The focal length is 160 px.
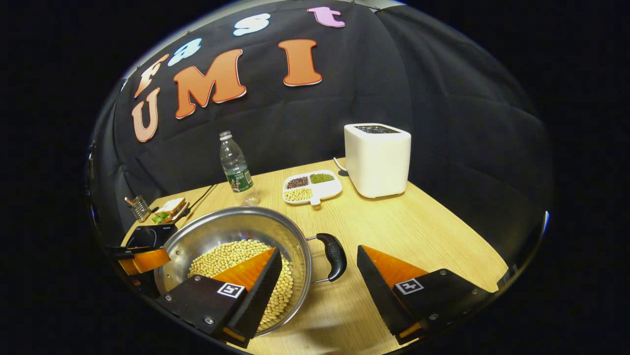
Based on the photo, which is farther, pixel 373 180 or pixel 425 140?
pixel 425 140

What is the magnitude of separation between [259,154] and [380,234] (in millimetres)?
572

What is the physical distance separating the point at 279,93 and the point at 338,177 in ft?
1.45

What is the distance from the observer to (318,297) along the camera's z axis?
151 mm

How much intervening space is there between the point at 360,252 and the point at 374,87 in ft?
2.46

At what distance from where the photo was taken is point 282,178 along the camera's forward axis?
20.49 inches

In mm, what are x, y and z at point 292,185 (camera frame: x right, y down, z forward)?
(-68, 12, 443)

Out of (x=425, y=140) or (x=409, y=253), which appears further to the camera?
(x=425, y=140)

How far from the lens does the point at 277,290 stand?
0.16 m

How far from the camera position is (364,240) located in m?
0.23

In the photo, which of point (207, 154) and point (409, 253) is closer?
point (409, 253)

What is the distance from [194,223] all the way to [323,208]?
273 mm

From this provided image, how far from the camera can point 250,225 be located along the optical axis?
24.8 centimetres

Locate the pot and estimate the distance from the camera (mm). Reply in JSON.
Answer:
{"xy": [231, 227], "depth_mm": 250}

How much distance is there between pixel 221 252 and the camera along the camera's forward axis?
22.0 centimetres

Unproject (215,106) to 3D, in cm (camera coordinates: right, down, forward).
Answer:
(-41.5, -35.0, 48.0)

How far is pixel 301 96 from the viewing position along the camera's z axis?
55.0 cm

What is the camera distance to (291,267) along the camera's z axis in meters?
0.20
